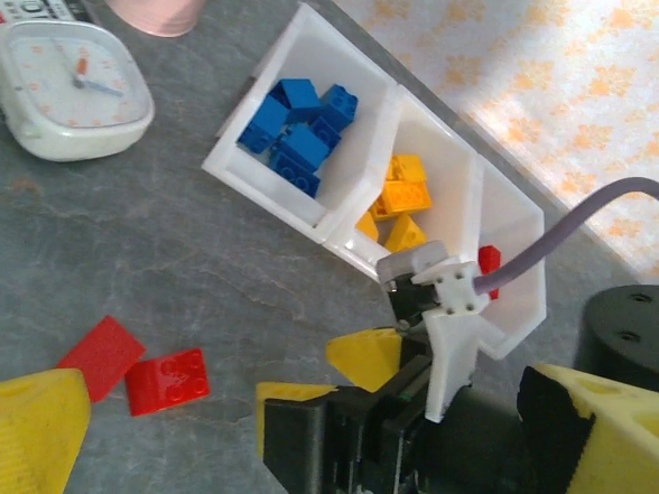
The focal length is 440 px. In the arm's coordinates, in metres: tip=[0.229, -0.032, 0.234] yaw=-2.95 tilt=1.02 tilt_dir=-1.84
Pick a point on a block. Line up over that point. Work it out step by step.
Block: at (107, 353)
Where the gripper would land: (88, 410)
Error right in the picture ≈ -0.001 m
Error up in the picture ≈ 0.031 m
Picture right, in the arm's axes = (cos(yaw), sin(yaw)) = (cos(-2.95), sin(-2.95)) = (-0.982, -0.190)
Picture up, in the arm's axes = (-sin(yaw), cos(yaw)) = (0.190, -0.982)
Move = error right × picture right + error up × picture up = -0.001 × (-0.982, -0.190) + 0.031 × (0.190, -0.982) = (0.007, -0.030) m
Target = tip + move = (0.229, -0.032) + (0.007, -0.030) = (0.236, -0.062) m
Length of the move = √(0.007² + (-0.030)²) = 0.031 m
Lined up before moving (within 0.02 m)? 0.031 ≥ 0.02, so no
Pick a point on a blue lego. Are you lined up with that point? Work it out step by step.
Blue lego: at (296, 95)
Where the gripper would land: (88, 410)
Error right in the picture ≈ 0.130 m
Error up in the picture ≈ 0.276 m
Picture right, in the arm's axes = (cos(yaw), sin(yaw)) = (cos(-2.95), sin(-2.95)) = (-0.982, -0.190)
Picture up, in the arm's axes = (-sin(yaw), cos(yaw)) = (0.190, -0.982)
Move = error right × picture right + error up × picture up = 0.130 × (-0.982, -0.190) + 0.276 × (0.190, -0.982) = (-0.075, -0.296) m
Target = tip + move = (0.229, -0.032) + (-0.075, -0.296) = (0.154, -0.328) m
Length of the move = √((-0.075)² + (-0.296)²) = 0.305 m
Lined up (within 0.02 m)? 0.305 ≥ 0.02, so no
